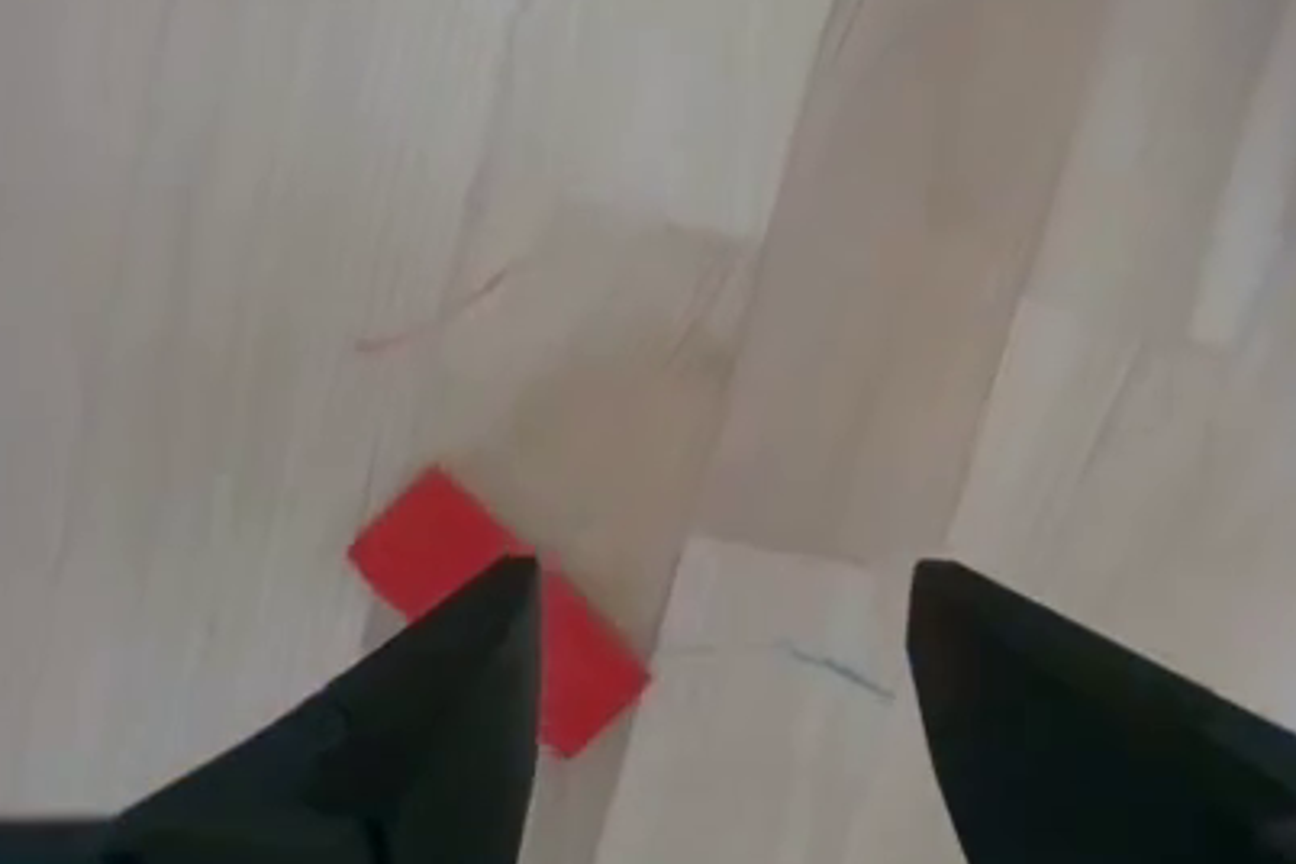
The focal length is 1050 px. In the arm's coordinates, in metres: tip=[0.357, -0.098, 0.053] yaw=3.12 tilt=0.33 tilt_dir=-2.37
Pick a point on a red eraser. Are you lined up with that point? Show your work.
Red eraser: at (427, 543)
Going straight down, the gripper lands at: (583, 515)
Offset right in the image: about -0.026 m
Offset up in the image: about -0.003 m
Image right, in the arm's axes = (cos(yaw), sin(yaw)) = (cos(3.12), sin(3.12)) = (-1.000, 0.022)
Image up, in the arm's axes = (-sin(yaw), cos(yaw)) = (-0.022, -1.000)
Move = offset right * image right + offset up * image up = -0.026 * (-1.000, 0.022) + (-0.003) * (-0.022, -1.000) = (0.026, 0.002) m
New position = tip + move = (0.357, -0.098) + (0.026, 0.002) = (0.383, -0.096) m
Length of the move = sqrt(0.026^2 + 0.002^2) = 0.026 m
Lined up (within 0.02 m)? 0.026 >= 0.02, so no
